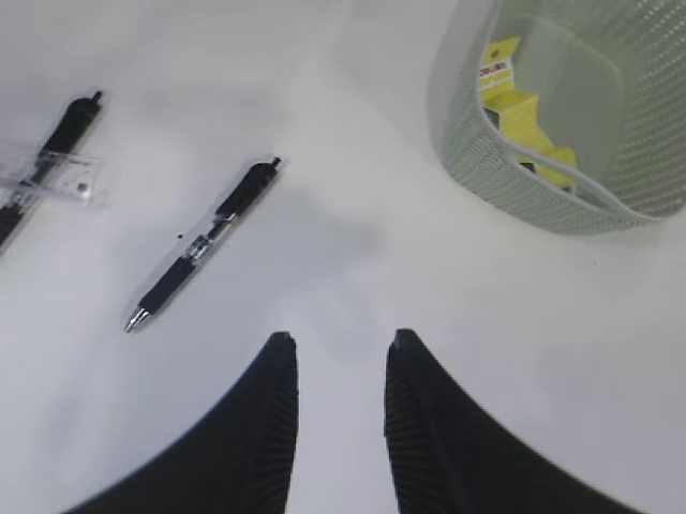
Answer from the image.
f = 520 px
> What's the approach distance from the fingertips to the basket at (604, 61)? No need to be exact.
I'd say 36 centimeters.
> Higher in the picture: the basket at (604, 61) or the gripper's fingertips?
The basket at (604, 61) is higher in the picture.
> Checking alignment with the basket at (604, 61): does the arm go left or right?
Right.
